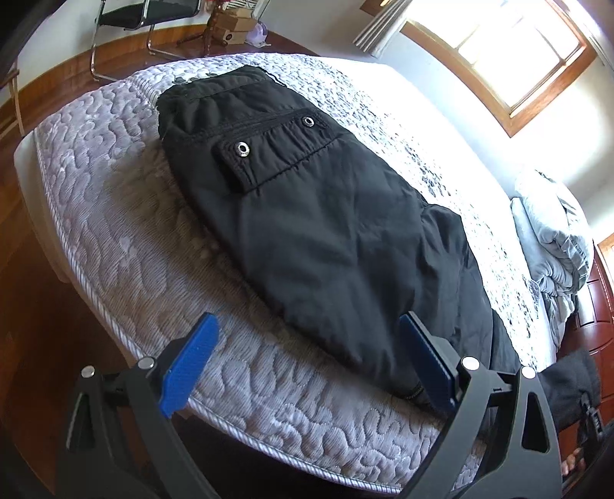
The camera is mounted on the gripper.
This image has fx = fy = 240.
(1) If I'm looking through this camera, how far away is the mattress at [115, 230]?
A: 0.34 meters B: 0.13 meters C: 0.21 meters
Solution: B
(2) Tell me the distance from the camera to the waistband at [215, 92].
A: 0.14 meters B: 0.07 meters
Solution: A
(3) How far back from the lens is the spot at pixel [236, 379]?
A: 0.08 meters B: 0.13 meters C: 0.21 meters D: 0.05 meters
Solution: B
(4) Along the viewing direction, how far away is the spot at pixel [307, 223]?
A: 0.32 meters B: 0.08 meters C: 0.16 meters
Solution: C
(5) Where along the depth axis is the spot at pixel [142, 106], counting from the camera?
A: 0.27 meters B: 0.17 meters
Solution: B
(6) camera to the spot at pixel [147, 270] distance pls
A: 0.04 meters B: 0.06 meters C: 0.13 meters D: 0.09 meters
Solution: C
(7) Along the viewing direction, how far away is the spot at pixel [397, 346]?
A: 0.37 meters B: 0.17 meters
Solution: B
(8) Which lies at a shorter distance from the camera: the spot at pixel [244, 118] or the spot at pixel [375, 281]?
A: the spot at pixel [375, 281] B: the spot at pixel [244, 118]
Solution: B
